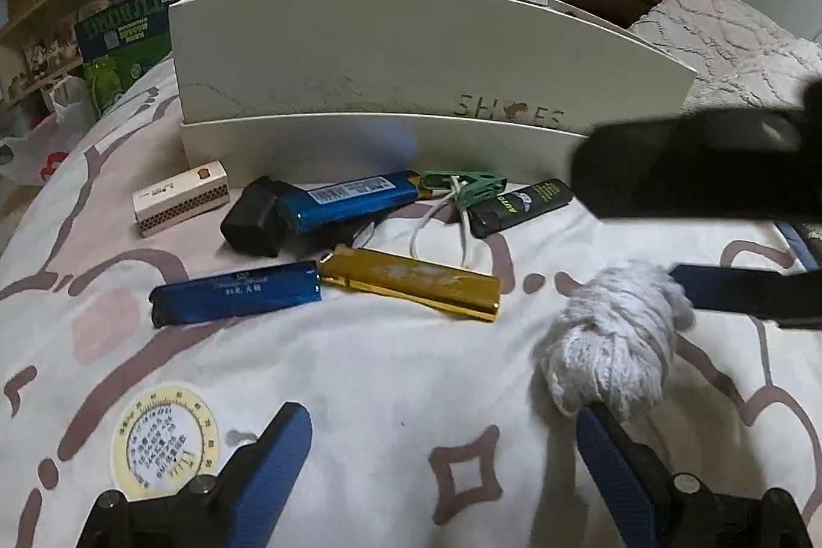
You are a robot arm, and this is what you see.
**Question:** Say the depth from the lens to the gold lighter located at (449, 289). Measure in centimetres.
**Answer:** about 15.0 cm

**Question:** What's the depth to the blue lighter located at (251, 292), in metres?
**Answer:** about 0.138 m

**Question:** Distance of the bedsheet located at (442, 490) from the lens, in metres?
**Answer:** about 0.108 m

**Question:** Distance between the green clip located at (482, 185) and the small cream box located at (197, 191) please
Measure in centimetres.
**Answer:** about 15.3 cm

